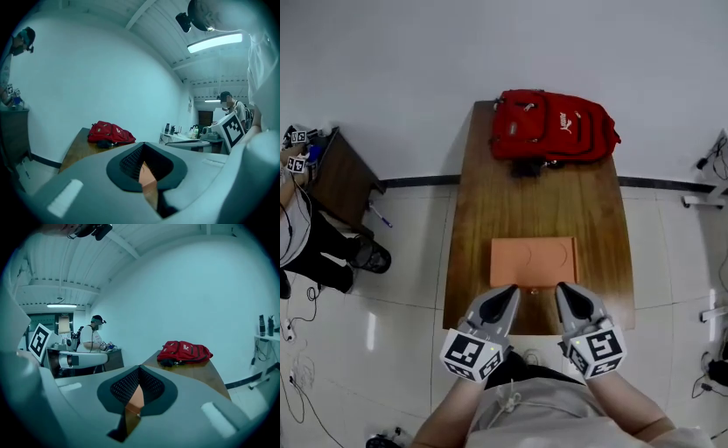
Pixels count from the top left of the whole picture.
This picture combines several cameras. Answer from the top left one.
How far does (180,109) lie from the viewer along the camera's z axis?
229.3 centimetres

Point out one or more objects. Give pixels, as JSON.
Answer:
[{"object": "orange box", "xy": [146, 177]}]

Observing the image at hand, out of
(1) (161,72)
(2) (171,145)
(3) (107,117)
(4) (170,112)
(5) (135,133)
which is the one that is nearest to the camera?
(2) (171,145)

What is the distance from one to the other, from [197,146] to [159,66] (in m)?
1.803

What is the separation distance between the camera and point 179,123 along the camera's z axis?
222.5 cm

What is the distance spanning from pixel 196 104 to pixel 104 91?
17.680 ft

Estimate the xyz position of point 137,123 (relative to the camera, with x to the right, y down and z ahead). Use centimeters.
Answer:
(-6.7, 20.7, 112.4)

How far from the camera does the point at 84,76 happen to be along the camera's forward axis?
2.000 ft

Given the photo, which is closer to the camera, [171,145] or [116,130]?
[171,145]

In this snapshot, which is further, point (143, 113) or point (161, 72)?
point (161, 72)

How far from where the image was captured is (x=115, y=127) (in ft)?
2.257

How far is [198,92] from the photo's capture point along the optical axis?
312.0 cm

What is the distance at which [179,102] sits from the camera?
85.69 inches

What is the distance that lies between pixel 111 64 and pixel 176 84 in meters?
2.072

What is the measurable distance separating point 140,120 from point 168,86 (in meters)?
1.268

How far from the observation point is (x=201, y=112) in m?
4.451

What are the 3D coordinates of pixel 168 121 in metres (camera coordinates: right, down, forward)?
(0.773, 0.288, 1.761)

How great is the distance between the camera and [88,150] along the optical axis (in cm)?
32.6
